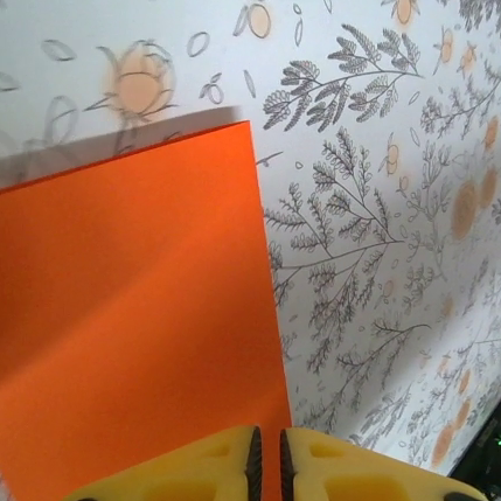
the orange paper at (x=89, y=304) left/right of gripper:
Left
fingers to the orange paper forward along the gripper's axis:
0.03 meters
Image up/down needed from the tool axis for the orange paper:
Up
